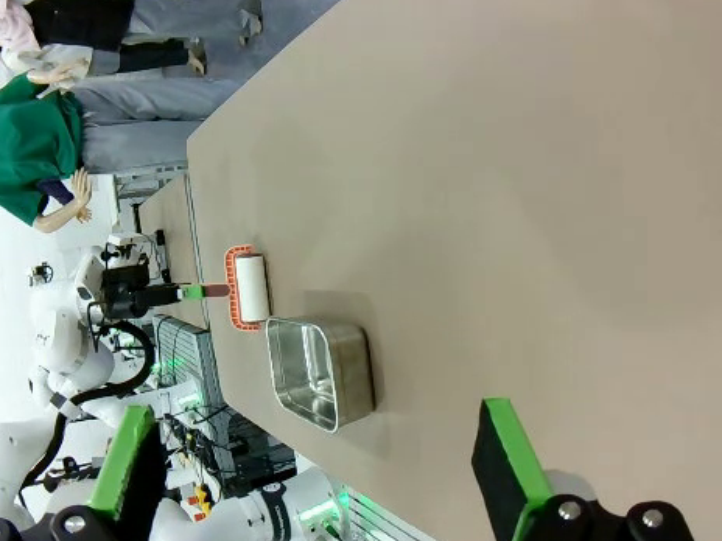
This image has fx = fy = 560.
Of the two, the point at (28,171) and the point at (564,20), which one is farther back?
When the point at (28,171) and the point at (564,20) are compared by camera distance, the farther is the point at (28,171).
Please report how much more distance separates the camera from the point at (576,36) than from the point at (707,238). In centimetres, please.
The front-to-back separation from the point at (707,238) back to the point at (576,36) is 5.4cm.
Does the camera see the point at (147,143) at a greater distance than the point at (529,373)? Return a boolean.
True
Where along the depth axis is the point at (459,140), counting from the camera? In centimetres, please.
The estimated depth of the point at (459,140) from the camera is 45.9cm.
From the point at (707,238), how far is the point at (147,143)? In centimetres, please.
The actual distance between the point at (707,238) and the point at (147,143) is close to 191.0cm.
